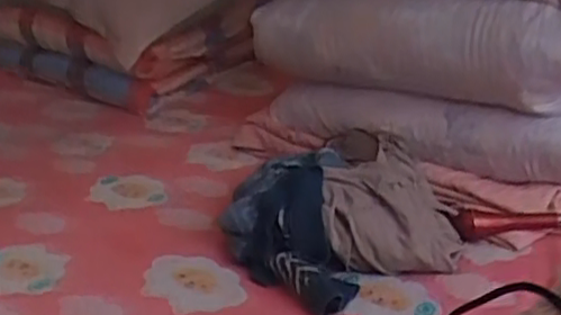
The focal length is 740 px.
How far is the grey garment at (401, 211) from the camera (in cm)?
108.0
